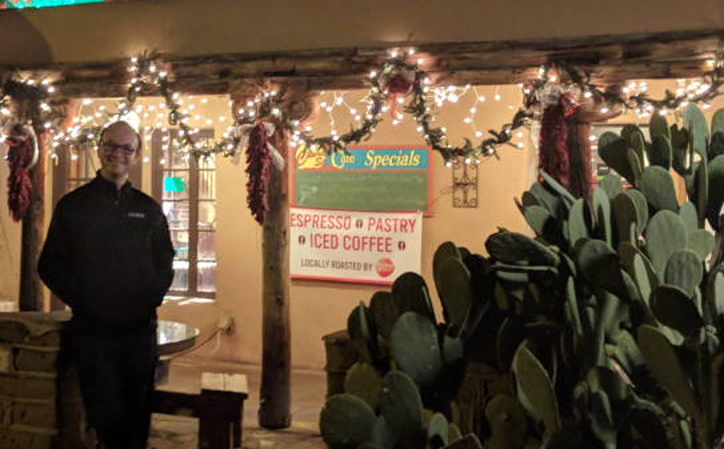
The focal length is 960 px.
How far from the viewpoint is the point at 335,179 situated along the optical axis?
9.50 meters

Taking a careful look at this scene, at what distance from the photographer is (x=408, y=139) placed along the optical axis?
942 centimetres

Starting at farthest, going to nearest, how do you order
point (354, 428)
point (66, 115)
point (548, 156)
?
point (66, 115), point (548, 156), point (354, 428)

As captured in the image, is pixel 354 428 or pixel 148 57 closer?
pixel 354 428

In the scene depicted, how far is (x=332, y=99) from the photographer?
9.51 m

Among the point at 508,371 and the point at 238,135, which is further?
the point at 238,135

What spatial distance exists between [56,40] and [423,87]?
3.18 metres

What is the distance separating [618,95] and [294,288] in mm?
4020

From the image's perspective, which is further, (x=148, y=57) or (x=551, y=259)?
(x=148, y=57)

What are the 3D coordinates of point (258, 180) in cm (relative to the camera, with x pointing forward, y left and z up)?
(707, 77, 33)

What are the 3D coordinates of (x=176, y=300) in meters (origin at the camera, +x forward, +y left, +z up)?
(10.38, 2.02, -0.83)

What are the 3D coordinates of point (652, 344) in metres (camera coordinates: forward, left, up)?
(2.42, -0.69, -0.29)

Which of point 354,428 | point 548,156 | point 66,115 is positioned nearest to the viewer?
point 354,428

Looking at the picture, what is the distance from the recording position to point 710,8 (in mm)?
6783

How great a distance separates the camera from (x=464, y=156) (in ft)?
23.2

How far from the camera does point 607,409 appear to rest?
2.54 meters

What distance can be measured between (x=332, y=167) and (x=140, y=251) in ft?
17.7

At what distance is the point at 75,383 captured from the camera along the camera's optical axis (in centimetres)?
438

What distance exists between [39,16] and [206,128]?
2.65 metres

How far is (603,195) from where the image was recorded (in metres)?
2.93

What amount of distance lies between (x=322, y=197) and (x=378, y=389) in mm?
6800

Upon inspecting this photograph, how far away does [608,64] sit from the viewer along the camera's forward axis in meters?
7.01

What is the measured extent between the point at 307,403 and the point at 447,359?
5.71m
